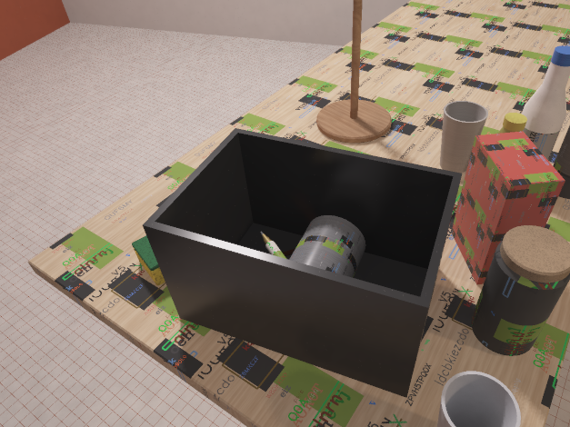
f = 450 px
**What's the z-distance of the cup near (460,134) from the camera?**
Maybe 0.713 meters.

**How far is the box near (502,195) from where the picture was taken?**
It's 0.499 meters away.

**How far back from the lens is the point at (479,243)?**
The point at (479,243) sits about 0.573 meters away.

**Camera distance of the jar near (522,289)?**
That's 0.436 meters.

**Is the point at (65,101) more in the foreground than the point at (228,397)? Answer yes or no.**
no

